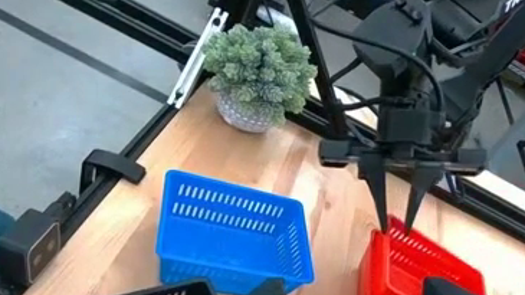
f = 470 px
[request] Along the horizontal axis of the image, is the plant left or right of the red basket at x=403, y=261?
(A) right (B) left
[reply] B
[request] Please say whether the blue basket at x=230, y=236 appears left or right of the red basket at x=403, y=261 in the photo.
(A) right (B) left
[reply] B
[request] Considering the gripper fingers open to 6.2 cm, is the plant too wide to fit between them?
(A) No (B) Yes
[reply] B
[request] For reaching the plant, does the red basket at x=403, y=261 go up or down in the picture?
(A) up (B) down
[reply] A
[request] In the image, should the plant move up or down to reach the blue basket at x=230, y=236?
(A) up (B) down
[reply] B
